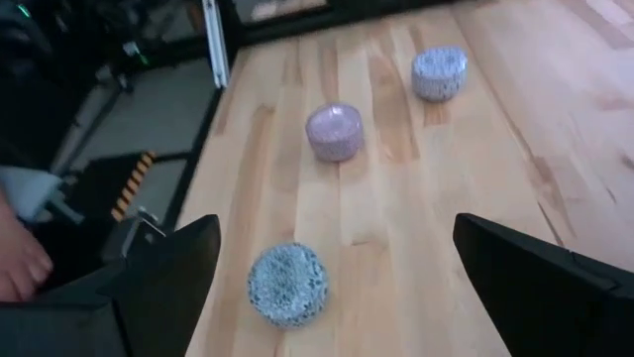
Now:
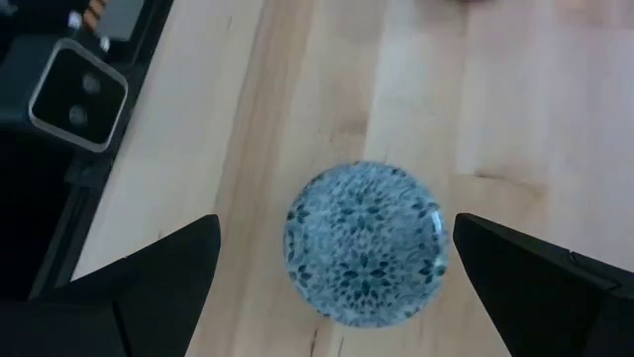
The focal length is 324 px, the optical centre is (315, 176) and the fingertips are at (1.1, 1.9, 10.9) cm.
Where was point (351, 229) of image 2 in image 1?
[276, 273]
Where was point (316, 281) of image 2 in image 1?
[262, 300]
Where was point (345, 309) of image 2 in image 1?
[276, 310]
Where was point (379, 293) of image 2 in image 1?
[290, 298]
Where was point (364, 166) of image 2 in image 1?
[282, 245]
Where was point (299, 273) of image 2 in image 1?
[254, 299]
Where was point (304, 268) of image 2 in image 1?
[256, 295]
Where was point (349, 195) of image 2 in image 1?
[275, 259]
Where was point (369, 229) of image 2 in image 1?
[285, 271]
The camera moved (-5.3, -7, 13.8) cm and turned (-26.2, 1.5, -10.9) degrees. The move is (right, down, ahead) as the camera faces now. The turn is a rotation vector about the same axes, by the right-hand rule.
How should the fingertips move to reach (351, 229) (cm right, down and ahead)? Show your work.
In image 1: (276, 273)
Lens distortion: small
Corrected for the turn = (276, 273) rotated by (26.2, -1.5, 10.9) degrees = (265, 113)
Shift in y = 113 - 229 = -116 px
Pixels from centre = 113 - 176 = -63 px
Depth = (focal length * move down - pixels from centre * move ahead) / shift = (324 * (-7) - (-63) * 13.8) / (-116) = (-2268 - (-869.4)) / (-116) = -1398.6 / (-116) = 12.1 cm
Right of the camera = (x - centre x) * depth / focal length = (351 - 315) * 12.1 / 324 = 1.3 cm
Down from the camera = (y - centre y) * depth / focal length = (229 - 176) * 12.1 / 324 = 2.0 cm
Offset = (right, down, depth) - fingertips = (1.3, 2.0, 12.1) - (1.1, 1.9, 10.9) = (0.2, 0.1, 1.2) cm
Would closing now pinch that exact spot? maybe
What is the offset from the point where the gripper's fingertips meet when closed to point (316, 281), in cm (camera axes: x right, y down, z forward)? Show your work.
In image 1: (262, 300)
Lens distortion: small
Corrected for the turn = (262, 300) rotated by (26.2, -1.5, 10.9) degrees = (249, 135)
Shift in y = 135 - 281 = -146 px
Pixels from centre = 135 - 176 = -41 px
Depth = (focal length * move down - pixels from centre * move ahead) / shift = (324 * (-7) - (-41) * 13.8) / (-146) = (-2268 - (-565.8)) / (-146) = -1702.2 / (-146) = 11.7 cm
Right of the camera = (x - centre x) * depth / focal length = (316 - 315) * 11.7 / 324 = 0.0 cm
Down from the camera = (y - centre y) * depth / focal length = (281 - 176) * 11.7 / 324 = 3.8 cm
Offset = (right, down, depth) - fingertips = (0.0, 3.8, 11.7) - (1.1, 1.9, 10.9) = (-1.1, 1.9, 0.8) cm
Would closing now pinch that exact spot? no
